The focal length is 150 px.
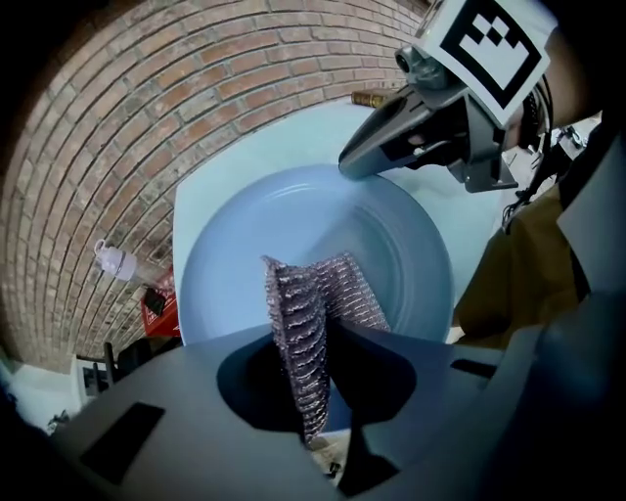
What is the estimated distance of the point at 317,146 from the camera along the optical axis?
26.5 centimetres

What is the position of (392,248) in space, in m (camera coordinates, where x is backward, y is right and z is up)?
(-0.132, 0.078, 0.000)

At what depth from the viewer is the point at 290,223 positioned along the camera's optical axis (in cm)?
17.5

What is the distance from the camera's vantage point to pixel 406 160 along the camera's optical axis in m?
0.104

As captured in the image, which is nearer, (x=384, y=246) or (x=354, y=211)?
(x=384, y=246)

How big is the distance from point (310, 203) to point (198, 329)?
0.189 metres

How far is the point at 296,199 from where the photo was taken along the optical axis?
184mm

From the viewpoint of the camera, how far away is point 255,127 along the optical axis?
39.3cm

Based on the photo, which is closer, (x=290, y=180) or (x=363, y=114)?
(x=290, y=180)

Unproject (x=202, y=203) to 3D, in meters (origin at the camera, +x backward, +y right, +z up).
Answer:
(-0.255, -0.220, 0.091)

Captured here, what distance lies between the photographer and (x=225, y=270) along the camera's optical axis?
0.508 feet

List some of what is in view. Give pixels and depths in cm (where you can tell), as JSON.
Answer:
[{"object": "scrubber", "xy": [315, 308]}, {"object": "plate", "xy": [293, 221], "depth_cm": 17.5}]

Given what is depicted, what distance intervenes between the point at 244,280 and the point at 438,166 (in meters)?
0.318

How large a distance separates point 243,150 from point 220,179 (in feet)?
0.413

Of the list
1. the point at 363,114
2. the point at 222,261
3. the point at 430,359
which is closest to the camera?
the point at 430,359

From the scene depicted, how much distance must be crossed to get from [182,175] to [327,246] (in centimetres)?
51.4

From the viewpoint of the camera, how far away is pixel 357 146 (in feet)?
0.404

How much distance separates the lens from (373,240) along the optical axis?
0.461 ft
